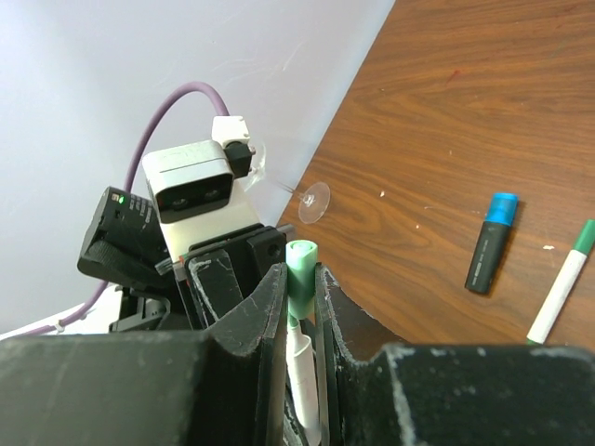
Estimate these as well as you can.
> Would turning the camera right reduce the error in centring the blue cap at (503,206)?
Yes.
> Suppose a robot must pull the blue cap at (503,206), not push it, so it lines up with the image centre. Which side of the blue cap at (503,206) should the gripper hold, right or left?
Left.
